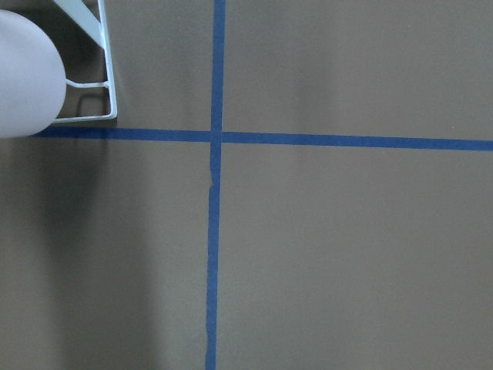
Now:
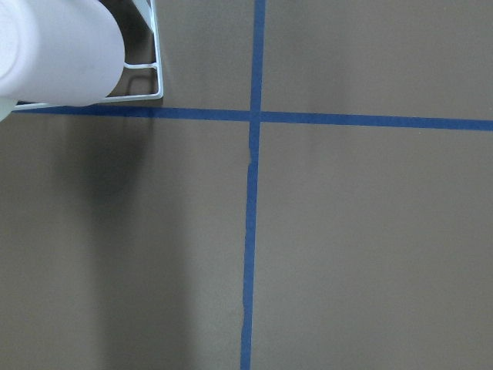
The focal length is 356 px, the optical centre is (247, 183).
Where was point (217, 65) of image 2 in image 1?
[175, 84]
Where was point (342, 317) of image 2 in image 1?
[308, 339]
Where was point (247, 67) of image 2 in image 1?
[207, 85]
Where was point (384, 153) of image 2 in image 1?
[348, 173]
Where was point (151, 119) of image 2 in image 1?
[104, 141]
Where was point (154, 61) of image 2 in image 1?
[106, 79]
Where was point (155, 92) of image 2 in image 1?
[108, 112]
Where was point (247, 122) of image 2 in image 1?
[208, 143]
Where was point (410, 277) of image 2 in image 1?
[375, 296]
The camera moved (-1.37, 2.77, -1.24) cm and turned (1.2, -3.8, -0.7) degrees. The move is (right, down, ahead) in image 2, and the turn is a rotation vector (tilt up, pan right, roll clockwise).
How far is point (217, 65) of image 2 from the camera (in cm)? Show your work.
Match in image 1: (175, 84)
Lens distortion: small
Without the rotation = (175, 84) rotated by (-1.2, 3.8, 0.7) degrees = (201, 92)
Parallax in y = 92 − 65 = 27 px
Pixels from centre = 92 − 183 = -91 px
Depth = (focal length × move down − pixels from centre × move ahead) / parallax = (356 × 2.77 − (-91) × (-1.24)) / 27 = (986.12 − 112.84) / 27 = 873.28 / 27 = 32.3 cm
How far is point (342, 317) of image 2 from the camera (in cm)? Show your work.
Match in image 1: (308, 339)
Lens distortion: small
Without the rotation = (308, 339) rotated by (-1.2, 3.8, 0.7) degrees = (331, 351)
Parallax in y = 351 − 317 = 34 px
Pixels from centre = 351 − 183 = 168 px
Depth = (focal length × move down − pixels from centre × move ahead) / parallax = (356 × 2.77 − 168 × (-1.24)) / 34 = (986.12 − (-208.32)) / 34 = 1194.44 / 34 = 35.1 cm
